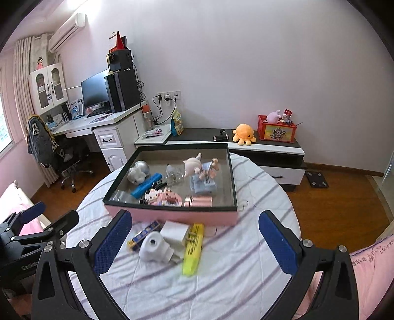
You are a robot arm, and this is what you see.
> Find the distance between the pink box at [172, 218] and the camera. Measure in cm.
27.8
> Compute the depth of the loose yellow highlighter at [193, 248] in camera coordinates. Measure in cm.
23.7
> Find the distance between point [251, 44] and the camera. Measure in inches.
35.2
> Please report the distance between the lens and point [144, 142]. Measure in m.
1.275
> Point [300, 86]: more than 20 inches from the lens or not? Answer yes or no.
Yes
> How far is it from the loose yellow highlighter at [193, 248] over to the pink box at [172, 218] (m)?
0.072
